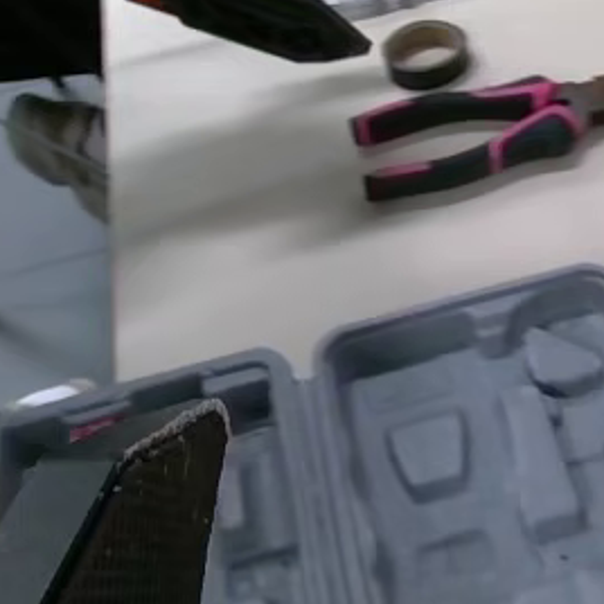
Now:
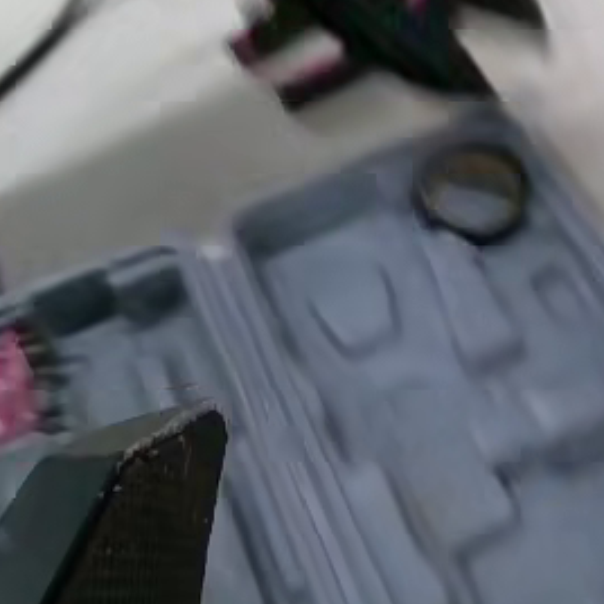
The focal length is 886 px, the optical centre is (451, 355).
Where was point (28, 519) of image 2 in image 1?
on the gripper
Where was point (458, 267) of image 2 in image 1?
[535, 423]
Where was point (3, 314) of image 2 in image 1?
[107, 405]
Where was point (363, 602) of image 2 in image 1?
out of view
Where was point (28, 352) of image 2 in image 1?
hidden
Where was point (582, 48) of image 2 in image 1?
out of view
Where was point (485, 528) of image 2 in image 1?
out of view
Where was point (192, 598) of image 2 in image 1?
on the gripper
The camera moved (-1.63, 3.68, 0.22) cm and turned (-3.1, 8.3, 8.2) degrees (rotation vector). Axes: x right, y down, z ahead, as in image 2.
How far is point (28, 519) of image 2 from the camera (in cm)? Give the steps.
Match in image 1: it moves with the camera, so can't triangulate
Estimated depth ≈ 6.8 cm
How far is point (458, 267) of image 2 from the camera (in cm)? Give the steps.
Match in image 1: (535, 423)
Lens distortion: small
Without the rotation = (535, 423) rotated by (3.1, -8.3, -8.2) degrees = (412, 371)
Disparity in y = 371 − 267 = 104 px
Pixels from centre = 371 − 355 = 16 px
Depth = (focal length × move down − pixels from centre × move ahead) / disparity = (886 × 3.68 − 16 × 0.22) / 104 = (3260.48 − 3.52) / 104 = 3256.96 / 104 = 31.3 cm
